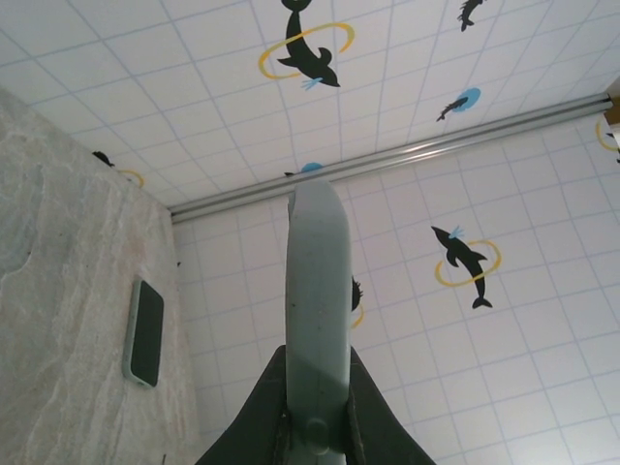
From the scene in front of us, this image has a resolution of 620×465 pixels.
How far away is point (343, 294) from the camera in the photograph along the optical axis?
0.070m

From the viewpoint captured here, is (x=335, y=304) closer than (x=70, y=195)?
Yes

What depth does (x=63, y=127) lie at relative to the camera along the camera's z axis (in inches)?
20.01

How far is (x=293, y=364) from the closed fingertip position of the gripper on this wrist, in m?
0.025

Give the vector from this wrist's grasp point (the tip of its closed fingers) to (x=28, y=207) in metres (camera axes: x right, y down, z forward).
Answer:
(-0.295, -0.061, 0.297)

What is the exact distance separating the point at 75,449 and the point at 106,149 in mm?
409

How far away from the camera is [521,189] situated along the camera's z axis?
0.784 metres

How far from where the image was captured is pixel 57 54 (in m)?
0.404

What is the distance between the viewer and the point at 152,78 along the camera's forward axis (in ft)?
1.538

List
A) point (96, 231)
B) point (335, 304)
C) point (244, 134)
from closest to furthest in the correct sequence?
point (335, 304), point (96, 231), point (244, 134)

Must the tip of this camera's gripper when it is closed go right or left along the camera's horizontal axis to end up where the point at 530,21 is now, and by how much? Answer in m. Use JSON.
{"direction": "right", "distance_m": 0.315}

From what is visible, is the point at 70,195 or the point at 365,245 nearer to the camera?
the point at 70,195

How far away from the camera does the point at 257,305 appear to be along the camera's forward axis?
777 millimetres

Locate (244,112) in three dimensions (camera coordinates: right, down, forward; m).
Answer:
(-0.098, -0.185, 0.578)

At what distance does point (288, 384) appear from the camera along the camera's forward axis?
0.073 metres

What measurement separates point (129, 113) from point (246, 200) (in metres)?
0.329

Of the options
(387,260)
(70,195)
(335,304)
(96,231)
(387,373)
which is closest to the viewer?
(335,304)

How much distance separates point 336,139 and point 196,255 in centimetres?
38.3

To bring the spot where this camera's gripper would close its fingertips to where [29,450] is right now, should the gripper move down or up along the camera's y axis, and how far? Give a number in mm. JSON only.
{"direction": "down", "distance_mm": 153}

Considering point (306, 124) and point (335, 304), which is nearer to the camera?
point (335, 304)

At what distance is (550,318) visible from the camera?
0.717 meters

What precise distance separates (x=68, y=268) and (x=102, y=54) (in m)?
0.243

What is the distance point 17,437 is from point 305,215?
0.388 m

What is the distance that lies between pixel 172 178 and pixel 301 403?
700 mm

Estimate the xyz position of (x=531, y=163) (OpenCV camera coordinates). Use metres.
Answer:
(0.470, -0.150, 0.795)

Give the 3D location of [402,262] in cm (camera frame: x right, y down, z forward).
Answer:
(19.0, 5.6, 77.2)

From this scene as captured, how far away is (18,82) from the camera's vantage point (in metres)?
0.423
